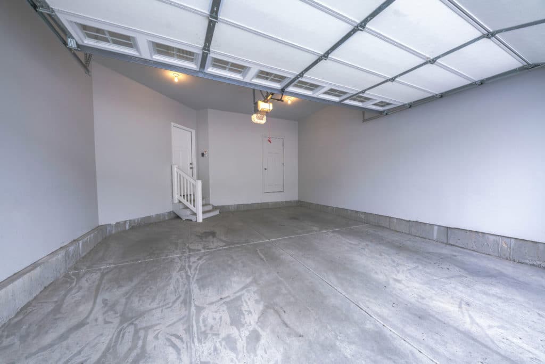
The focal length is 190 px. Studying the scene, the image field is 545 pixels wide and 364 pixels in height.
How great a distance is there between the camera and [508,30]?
1.82m

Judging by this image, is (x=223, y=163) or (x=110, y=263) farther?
(x=223, y=163)

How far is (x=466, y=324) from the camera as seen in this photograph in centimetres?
159

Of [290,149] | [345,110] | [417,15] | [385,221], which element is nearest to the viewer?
[417,15]

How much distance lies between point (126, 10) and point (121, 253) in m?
3.12

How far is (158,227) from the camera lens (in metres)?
4.34

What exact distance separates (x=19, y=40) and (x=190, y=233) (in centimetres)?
337

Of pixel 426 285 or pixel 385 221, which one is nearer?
pixel 426 285

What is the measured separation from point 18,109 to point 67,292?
1936 millimetres

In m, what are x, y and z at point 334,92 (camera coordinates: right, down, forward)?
(1.12, -1.61, 3.44)

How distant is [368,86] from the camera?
3.03 metres

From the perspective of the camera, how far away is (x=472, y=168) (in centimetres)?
314

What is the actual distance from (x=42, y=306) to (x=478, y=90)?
6193mm

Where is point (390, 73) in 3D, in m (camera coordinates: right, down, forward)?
(1.65, -1.51, 2.65)

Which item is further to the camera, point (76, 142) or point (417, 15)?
point (76, 142)

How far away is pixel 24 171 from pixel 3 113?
573 millimetres

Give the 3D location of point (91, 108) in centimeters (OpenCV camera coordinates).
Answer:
(-329, -133, 346)

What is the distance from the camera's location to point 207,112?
596 cm

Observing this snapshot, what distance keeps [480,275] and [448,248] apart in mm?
936

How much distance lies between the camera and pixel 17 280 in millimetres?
1730

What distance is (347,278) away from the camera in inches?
90.2

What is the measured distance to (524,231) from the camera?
8.82 feet

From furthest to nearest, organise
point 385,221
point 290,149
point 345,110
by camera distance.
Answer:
point 290,149
point 345,110
point 385,221
